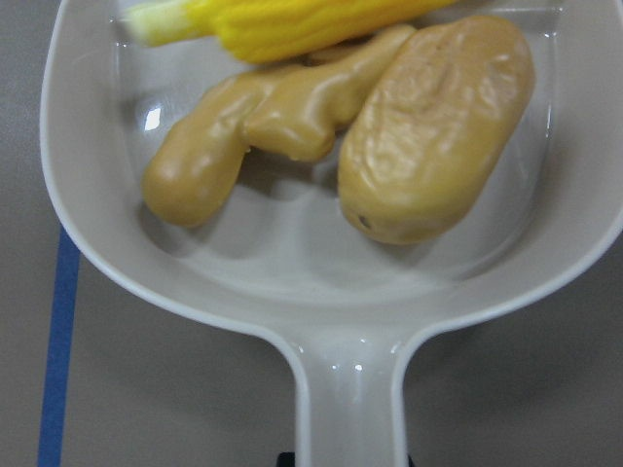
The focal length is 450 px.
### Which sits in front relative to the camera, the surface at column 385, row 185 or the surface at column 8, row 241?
Of the surface at column 385, row 185 and the surface at column 8, row 241, nearest the camera position is the surface at column 385, row 185.

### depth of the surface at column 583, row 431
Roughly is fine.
The z-distance from the camera to the surface at column 583, row 431 is 18 centimetres.

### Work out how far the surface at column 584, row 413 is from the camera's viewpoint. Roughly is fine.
The camera sees the surface at column 584, row 413 at a depth of 19 centimetres.

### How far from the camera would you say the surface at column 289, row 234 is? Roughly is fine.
The distance from the camera to the surface at column 289, row 234 comes out to 20 centimetres.

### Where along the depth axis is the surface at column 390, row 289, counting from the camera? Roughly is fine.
Judging by eye, the surface at column 390, row 289 is 19 centimetres from the camera.

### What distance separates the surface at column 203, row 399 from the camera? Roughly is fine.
The camera depth at the surface at column 203, row 399 is 19 centimetres.

